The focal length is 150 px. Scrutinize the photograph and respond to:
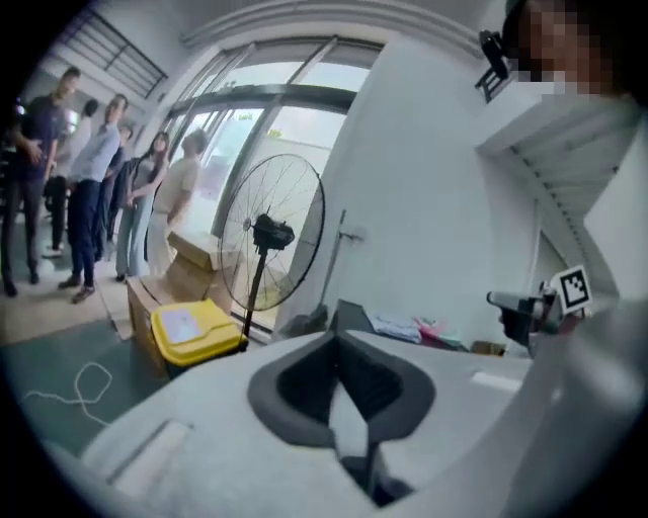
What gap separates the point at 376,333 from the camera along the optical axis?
48.3 centimetres

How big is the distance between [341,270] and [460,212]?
1.003 meters

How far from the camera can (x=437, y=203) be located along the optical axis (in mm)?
934

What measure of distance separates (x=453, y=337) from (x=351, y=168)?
1107 mm

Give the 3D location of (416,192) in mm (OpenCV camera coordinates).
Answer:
(608, -447, 940)

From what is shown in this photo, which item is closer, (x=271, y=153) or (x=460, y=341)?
(x=460, y=341)

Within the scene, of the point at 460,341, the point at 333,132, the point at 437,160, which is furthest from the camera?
the point at 333,132

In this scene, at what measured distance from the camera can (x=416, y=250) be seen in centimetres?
96.4

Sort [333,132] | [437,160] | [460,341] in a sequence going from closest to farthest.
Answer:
1. [460,341]
2. [437,160]
3. [333,132]

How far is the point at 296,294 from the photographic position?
1.004m

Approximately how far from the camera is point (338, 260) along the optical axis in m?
1.003

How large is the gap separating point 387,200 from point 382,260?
15.94 inches

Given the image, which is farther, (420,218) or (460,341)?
(420,218)

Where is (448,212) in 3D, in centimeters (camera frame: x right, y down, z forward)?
(86.5, -31.9, 93.2)

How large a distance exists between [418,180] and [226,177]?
176.6 cm

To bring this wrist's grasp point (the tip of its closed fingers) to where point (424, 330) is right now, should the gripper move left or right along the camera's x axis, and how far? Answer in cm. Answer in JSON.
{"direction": "right", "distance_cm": 39.0}

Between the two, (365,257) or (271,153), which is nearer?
(365,257)

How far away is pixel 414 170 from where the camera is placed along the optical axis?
929 millimetres

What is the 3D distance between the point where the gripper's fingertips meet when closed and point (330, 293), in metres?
0.928

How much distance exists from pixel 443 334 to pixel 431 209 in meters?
0.825

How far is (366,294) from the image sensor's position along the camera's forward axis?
1.002 m

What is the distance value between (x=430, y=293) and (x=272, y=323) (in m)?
1.362

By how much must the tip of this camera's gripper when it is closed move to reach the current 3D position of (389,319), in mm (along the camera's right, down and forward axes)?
(233, 201, 459)

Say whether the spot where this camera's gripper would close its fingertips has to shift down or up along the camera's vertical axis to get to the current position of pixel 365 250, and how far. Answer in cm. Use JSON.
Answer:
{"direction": "up", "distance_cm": 9.3}

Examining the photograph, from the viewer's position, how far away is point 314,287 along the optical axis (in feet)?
3.272

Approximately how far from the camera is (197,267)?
86.4 centimetres

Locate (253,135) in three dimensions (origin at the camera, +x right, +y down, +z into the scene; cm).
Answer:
(-78.2, -125.3, 123.1)
